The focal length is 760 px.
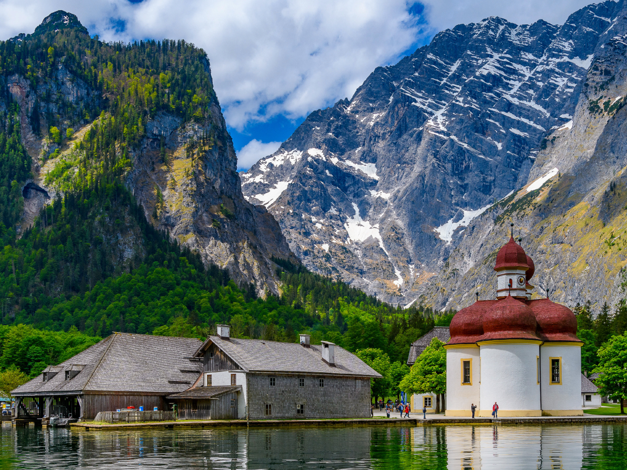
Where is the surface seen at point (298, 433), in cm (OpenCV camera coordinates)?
(-122, 1592, 6091)

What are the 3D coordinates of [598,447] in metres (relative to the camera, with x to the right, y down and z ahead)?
(16.43, 12.24, 43.89)

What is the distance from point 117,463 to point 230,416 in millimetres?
40693

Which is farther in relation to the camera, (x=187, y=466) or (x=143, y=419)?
(x=143, y=419)

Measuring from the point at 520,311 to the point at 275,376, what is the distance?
2594 cm

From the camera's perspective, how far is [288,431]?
64.3 metres

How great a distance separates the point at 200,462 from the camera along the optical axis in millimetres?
36943

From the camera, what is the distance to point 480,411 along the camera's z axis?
3023 inches

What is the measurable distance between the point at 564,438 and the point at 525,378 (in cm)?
2352

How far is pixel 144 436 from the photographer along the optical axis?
5742cm

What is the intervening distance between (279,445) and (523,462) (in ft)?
58.3

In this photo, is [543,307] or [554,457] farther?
[543,307]

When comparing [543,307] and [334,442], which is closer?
[334,442]

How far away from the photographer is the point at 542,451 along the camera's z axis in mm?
40706

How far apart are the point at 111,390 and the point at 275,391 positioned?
54.3ft

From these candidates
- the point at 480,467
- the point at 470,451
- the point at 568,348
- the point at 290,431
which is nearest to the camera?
the point at 480,467

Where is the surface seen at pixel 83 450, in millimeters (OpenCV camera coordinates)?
(-13578, 12738, 45045)

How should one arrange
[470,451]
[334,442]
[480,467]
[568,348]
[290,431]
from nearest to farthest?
1. [480,467]
2. [470,451]
3. [334,442]
4. [290,431]
5. [568,348]

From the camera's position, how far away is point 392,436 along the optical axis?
56275 millimetres

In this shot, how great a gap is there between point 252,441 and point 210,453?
1003cm

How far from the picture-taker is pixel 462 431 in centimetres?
5983

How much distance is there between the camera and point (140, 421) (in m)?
73.3

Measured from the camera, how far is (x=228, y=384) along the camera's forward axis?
79.8 m
